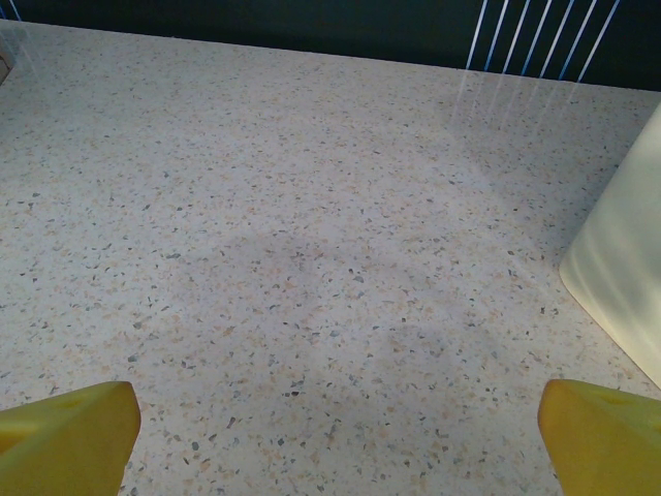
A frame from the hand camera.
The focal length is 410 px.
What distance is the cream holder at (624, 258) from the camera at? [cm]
Around 17.7 centimetres.
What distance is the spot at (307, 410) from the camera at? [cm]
Around 16.7 centimetres.
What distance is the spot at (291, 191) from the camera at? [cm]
Around 26.0 centimetres.
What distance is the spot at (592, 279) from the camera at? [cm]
Around 19.7 centimetres.
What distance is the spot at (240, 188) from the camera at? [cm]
Around 26.0 centimetres.
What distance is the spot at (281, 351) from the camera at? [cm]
Around 18.4 centimetres.
